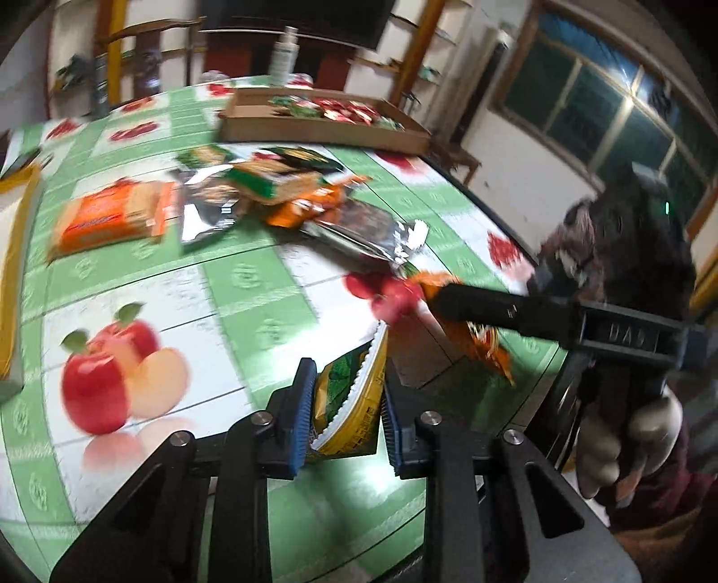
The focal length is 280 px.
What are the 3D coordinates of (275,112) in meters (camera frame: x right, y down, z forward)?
(-0.117, -0.305, 0.382)

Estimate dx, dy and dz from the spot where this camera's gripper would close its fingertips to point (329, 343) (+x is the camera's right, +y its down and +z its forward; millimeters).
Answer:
(-9, -5, 35)

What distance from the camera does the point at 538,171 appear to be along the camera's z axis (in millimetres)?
1985

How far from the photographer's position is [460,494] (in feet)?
0.15

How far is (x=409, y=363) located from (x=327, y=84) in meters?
2.10

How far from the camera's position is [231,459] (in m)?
0.06

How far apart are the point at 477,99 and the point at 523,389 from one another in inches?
113.01

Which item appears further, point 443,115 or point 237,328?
point 443,115

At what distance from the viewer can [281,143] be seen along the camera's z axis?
1.055 feet

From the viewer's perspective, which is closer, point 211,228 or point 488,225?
point 211,228

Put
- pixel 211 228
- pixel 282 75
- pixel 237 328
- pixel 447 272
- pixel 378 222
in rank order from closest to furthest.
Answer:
pixel 237 328 < pixel 211 228 < pixel 378 222 < pixel 447 272 < pixel 282 75

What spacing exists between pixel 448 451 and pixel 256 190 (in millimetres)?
190

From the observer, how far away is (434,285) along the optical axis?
0.14 meters

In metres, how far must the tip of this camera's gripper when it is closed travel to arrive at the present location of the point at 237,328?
0.07

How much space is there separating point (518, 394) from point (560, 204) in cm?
276.1

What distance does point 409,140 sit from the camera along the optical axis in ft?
1.19

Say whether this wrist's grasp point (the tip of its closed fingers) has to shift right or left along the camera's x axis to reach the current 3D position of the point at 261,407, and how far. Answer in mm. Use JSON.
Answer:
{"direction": "left", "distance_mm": 43}

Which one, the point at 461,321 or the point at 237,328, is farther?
the point at 237,328

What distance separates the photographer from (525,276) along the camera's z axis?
0.28 m

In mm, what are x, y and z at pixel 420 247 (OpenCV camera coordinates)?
(59, -37, 209)

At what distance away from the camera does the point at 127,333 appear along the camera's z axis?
0.418ft

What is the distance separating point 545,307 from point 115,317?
232 mm

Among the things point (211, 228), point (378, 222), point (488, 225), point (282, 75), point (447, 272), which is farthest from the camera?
point (282, 75)

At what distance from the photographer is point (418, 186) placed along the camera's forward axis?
1.102 ft

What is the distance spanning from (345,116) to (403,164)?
11.6cm

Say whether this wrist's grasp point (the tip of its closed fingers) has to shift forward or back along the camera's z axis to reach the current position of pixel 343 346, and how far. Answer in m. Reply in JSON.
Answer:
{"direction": "forward", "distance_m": 0.036}

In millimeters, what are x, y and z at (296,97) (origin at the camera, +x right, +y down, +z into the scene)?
(-90, -367, 416)
